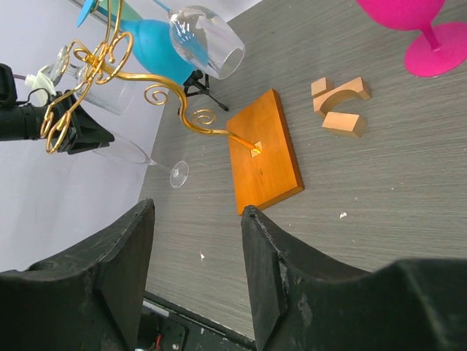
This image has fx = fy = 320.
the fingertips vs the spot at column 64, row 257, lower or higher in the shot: Higher
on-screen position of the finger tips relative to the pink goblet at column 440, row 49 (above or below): Below
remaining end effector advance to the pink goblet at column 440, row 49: 0.289 m
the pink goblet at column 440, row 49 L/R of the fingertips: Right
